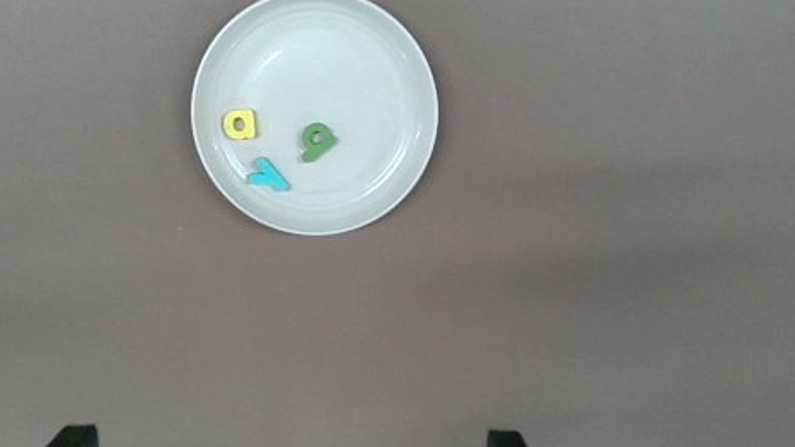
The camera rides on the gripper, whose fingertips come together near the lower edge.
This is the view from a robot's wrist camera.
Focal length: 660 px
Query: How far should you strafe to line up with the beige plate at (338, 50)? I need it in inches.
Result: Right by 0.5in
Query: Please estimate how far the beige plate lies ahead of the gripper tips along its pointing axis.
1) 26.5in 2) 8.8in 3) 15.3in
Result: 3) 15.3in
